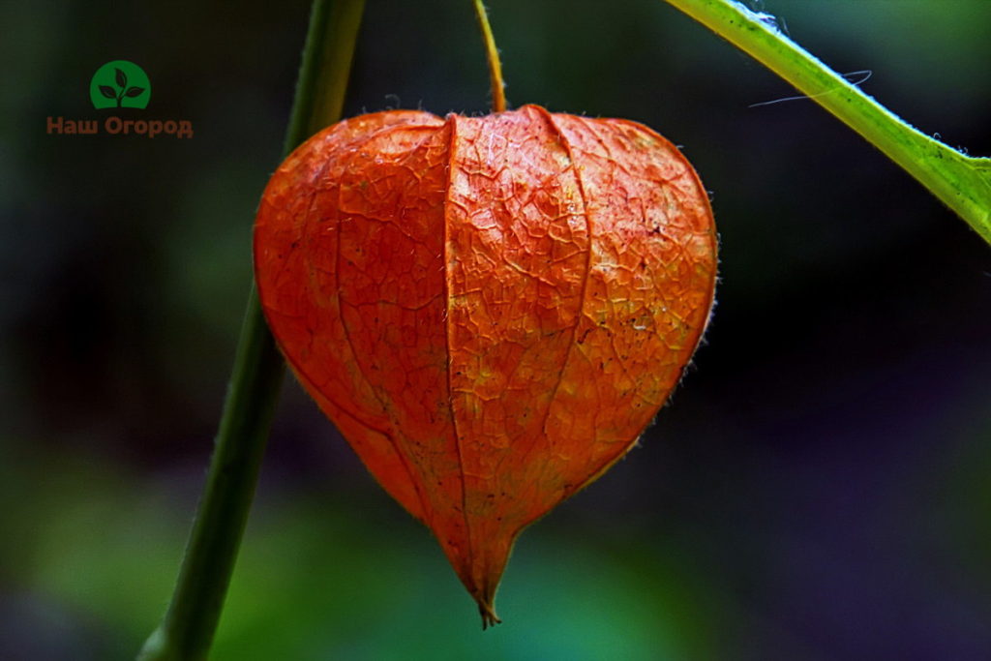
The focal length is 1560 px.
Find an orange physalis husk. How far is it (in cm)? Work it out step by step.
Pixel: (485, 304)
Opposite edges: (255, 241), (687, 360)
Span in pixels = √((687 - 255)² + (360 - 241)²) = 448 px
True span ≈ 4.5 cm
Distance = focal length · true span / span in pixels = 1560 · 4.5 / 448 = 15.7 cm
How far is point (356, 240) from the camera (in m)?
0.156
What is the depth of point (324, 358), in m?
0.158
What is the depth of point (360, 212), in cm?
15.6
